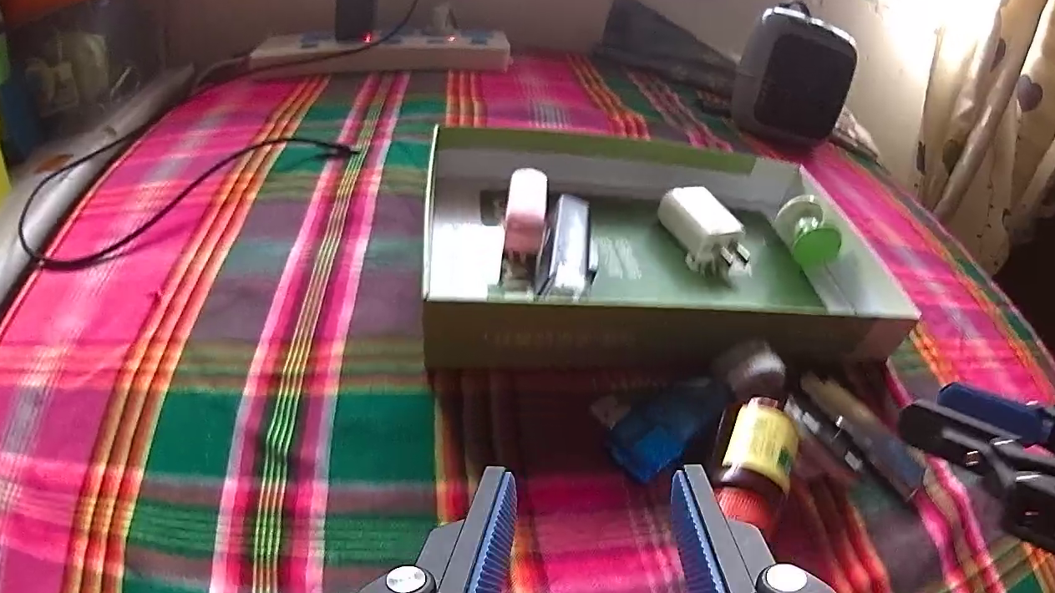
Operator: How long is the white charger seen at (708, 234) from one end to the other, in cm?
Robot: 5.5 centimeters
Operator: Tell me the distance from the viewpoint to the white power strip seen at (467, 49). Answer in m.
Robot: 0.414 meters
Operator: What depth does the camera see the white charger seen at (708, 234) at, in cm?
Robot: 25.8 centimeters
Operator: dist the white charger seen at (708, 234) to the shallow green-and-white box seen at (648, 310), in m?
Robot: 0.095 meters
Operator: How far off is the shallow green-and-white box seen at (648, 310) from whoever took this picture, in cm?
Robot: 18.5 centimeters
